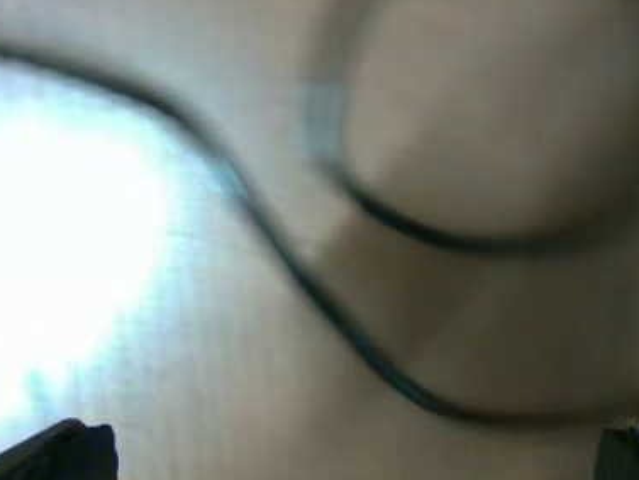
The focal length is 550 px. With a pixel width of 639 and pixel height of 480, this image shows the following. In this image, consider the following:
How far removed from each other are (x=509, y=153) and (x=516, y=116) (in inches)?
0.44

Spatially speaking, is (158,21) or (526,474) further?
(526,474)

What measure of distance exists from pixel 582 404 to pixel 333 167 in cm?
11.6

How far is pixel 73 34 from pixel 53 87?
15mm

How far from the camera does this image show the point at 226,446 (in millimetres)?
179

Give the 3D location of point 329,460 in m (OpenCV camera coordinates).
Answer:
(0.004, 0.073, 0.181)

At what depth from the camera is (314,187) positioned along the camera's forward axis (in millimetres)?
165

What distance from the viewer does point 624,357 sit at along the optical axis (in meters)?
0.176

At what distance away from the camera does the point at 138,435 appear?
17.8 cm

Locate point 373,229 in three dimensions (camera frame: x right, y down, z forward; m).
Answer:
(0.017, -0.003, 0.168)

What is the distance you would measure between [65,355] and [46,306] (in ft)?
0.053

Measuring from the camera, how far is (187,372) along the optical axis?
175 mm

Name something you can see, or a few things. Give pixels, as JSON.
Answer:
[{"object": "black cable", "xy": [373, 353]}]

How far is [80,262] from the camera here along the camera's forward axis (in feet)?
0.552

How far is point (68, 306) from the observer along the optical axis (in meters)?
0.171

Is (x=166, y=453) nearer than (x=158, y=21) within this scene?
No

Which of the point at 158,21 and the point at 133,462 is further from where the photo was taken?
the point at 133,462

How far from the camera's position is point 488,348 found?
175mm
